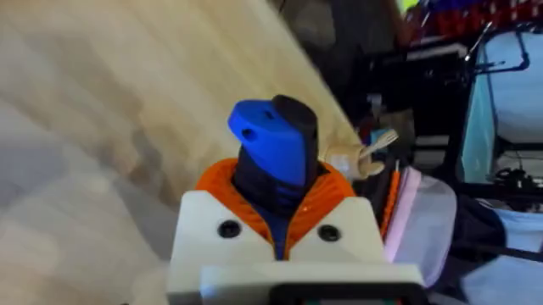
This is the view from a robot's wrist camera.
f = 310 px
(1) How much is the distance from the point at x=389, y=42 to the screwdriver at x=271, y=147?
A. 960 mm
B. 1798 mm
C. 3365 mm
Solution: C
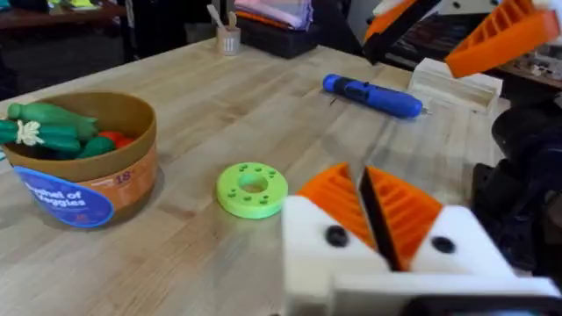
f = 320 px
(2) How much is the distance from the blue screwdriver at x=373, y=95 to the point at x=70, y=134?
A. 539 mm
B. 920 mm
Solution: A
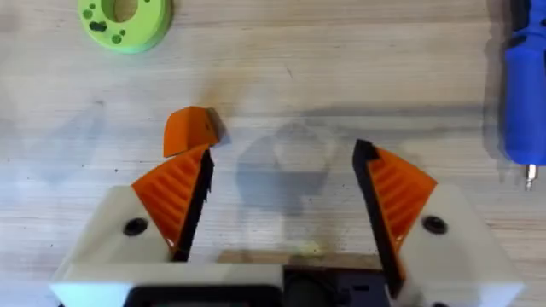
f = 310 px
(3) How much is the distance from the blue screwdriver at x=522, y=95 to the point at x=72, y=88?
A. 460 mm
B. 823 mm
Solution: A
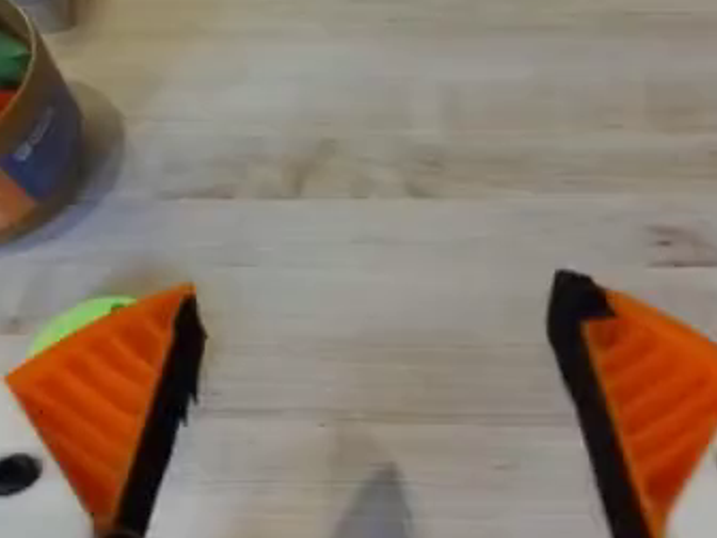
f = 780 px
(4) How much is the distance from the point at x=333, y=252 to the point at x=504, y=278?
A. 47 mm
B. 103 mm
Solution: B
